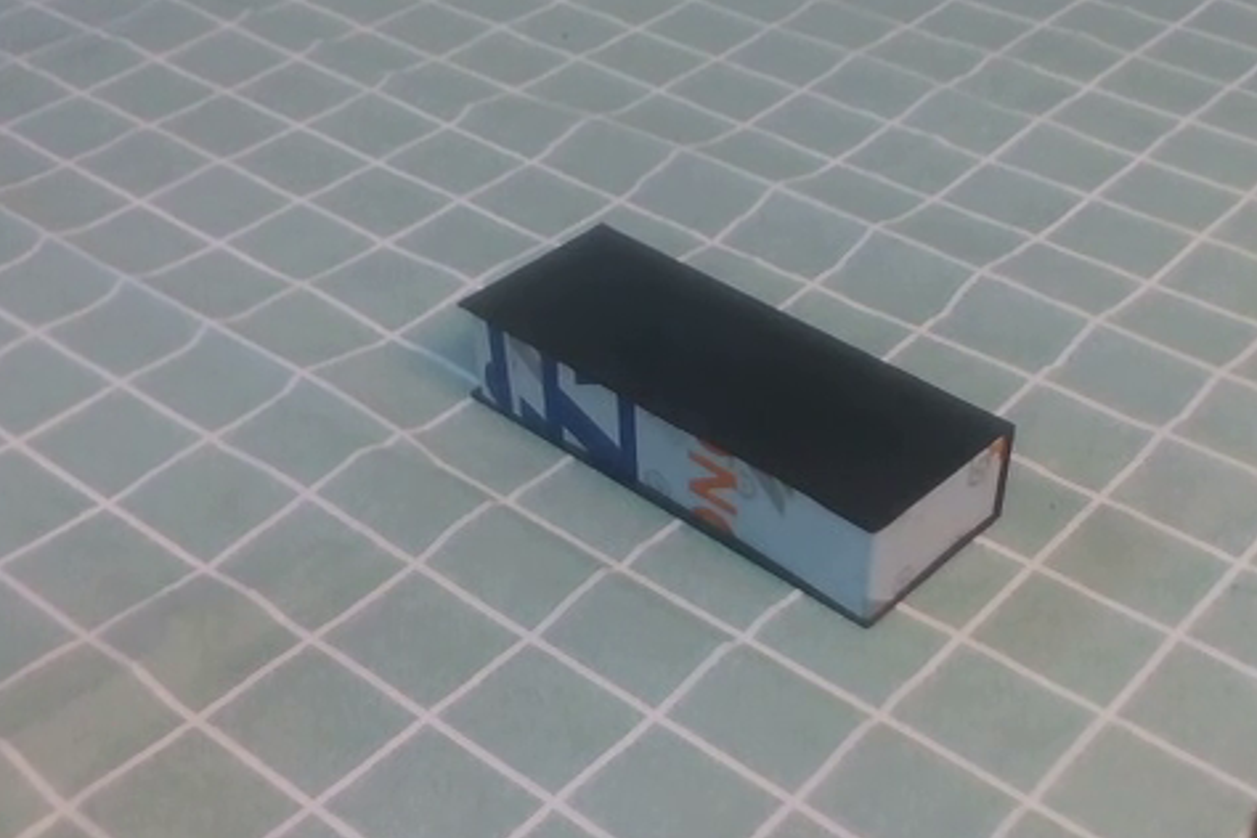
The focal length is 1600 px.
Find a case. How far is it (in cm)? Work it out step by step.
Pixel: (741, 401)
Edge pixels: (469, 297), (969, 540)
Span in pixels = sqrt((969 - 469)^2 + (540 - 297)^2) = 556 px
Actual span: about 18.7 cm
Distance from the camera = focal length * actual span / span in pixels = 1600 * 18.7 / 556 = 53.8 cm
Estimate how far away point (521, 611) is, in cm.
50.2
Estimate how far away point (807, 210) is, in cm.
69.3
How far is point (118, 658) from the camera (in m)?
0.481
